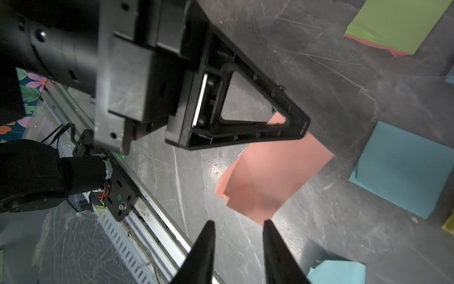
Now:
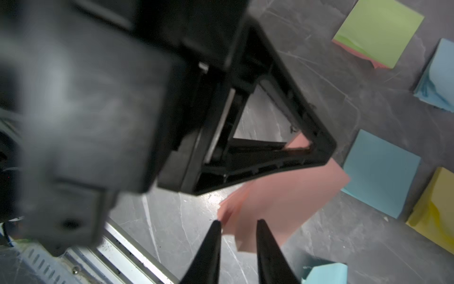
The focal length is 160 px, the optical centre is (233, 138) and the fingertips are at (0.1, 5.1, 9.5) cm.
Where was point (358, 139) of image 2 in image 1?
[376, 131]
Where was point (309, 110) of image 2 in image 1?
[276, 90]
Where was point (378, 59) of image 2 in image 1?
[396, 46]
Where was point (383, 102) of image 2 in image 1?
[407, 91]
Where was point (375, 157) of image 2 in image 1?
[398, 151]
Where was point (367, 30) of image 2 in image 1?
[382, 18]
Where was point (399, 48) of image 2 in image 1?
[423, 32]
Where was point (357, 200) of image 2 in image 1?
[377, 196]
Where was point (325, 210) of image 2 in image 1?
[339, 204]
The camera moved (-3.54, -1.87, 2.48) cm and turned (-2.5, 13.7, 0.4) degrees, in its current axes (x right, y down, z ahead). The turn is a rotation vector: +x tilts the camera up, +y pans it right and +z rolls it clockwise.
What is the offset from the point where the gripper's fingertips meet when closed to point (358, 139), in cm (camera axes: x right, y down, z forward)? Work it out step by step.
Match in image 1: (376, 131)
Lens distortion: small
Corrected for the turn = (376, 131) rotated by (2.5, -13.7, -0.4) degrees = (319, 125)
Disparity in x = 319 - 358 = -39 px
Pixels from centre = 319 - 233 = 86 px
Depth = (focal length * move right - pixels from centre * move ahead) / disparity = (160 * (-3.54) - 86 * 2.48) / (-39) = (-566.4 - 213.28) / (-39) = -779.68 / (-39) = 20.0 cm
Right of the camera = (x - centre x) * depth / focal length = (358 - 233) * 20.0 / 160 = 15.6 cm
Down from the camera = (y - centre y) * depth / focal length = (139 - 138) * 20.0 / 160 = 0.1 cm
Offset = (right, down, depth) - fingertips = (15.6, 0.1, 20.0) - (0.1, 5.1, 9.5) = (15.5, -5.0, 10.5) cm
Would closing now pinch that exact spot? no
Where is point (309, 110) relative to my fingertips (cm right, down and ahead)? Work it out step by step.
Match in image 1: (276, 90)
Lens distortion: small
Corrected for the turn = (276, 90) rotated by (2.5, -13.7, -0.4) degrees = (237, 84)
Disparity in x = 237 - 309 = -72 px
Pixels from centre = 237 - 233 = 4 px
Depth = (focal length * move right - pixels from centre * move ahead) / disparity = (160 * (-3.54) - 4 * 2.48) / (-72) = (-566.4 - 9.92) / (-72) = -576.32 / (-72) = 8.0 cm
Right of the camera = (x - centre x) * depth / focal length = (309 - 233) * 8.0 / 160 = 3.8 cm
Down from the camera = (y - centre y) * depth / focal length = (110 - 138) * 8.0 / 160 = -1.4 cm
Offset = (right, down, depth) - fingertips = (3.8, -1.4, 8.0) - (0.1, 5.1, 9.5) = (3.7, -6.5, -1.5) cm
Would closing now pinch that exact spot? no
